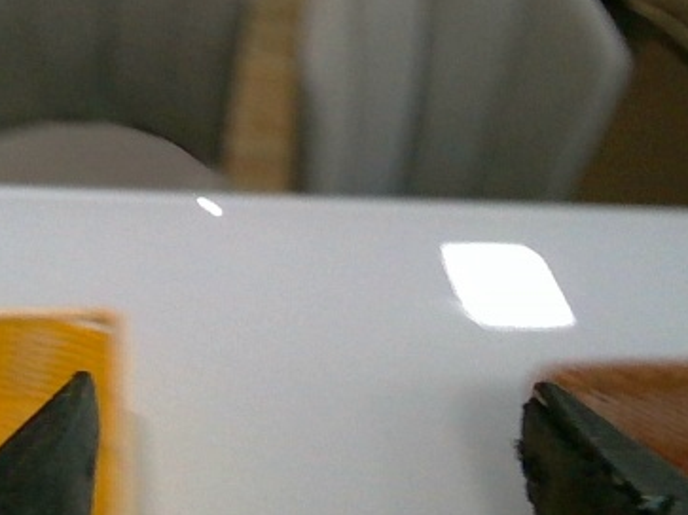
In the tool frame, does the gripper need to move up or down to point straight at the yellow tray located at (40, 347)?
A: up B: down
B

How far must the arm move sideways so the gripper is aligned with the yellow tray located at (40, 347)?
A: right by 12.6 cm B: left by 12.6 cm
B

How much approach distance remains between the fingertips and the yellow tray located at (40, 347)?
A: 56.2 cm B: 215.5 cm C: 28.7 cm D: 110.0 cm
C

